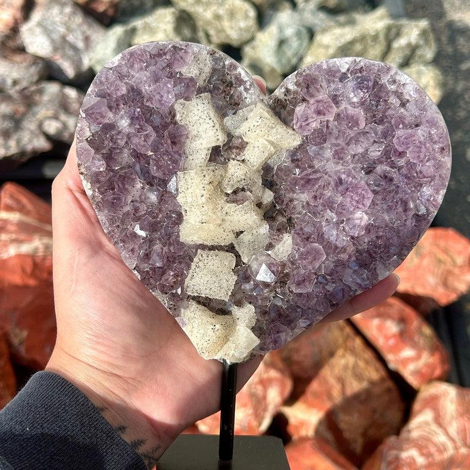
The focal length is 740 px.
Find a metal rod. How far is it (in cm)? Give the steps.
Pixel: (228, 411)
Edges: (225, 460), (229, 363)
Size in the image = √((229 − 225)² + (460 − 363)²) = 97 px
Real size ≈ 5.2 cm
Depth = focal length × real size ÷ size in the image = 740 × 5.2 ÷ 97 = 39.7 cm
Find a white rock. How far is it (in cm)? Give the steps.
Pixel: (211, 275)
Edges: (192, 295), (232, 253)
Size in the image = √((232 − 192)² + (295 − 253)²) = 58 px
Real size ≈ 2.9 cm
Depth = focal length × real size ÷ size in the image = 740 × 2.9 ÷ 58 = 37.0 cm
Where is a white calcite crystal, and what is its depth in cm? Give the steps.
Pixel: (220, 332)
Edges: (182, 319), (257, 343)
Size in the image = √((257 − 182)² + (343 − 319)²) = 79 px
Real size ≈ 4.1 cm
Depth = focal length × real size ÷ size in the image = 740 × 4.1 ÷ 79 = 38.4 cm
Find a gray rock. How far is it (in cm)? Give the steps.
Pixel: (375, 40)
Edges: (312, 42), (433, 38)
Size in the image = √((433 − 312)² + (42 − 38)²) = 121 px
Real size ≈ 10.7 cm
Depth = focal length × real size ÷ size in the image = 740 × 10.7 ÷ 121 = 65.4 cm
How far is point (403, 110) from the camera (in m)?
0.369
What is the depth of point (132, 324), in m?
0.398
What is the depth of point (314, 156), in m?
0.380
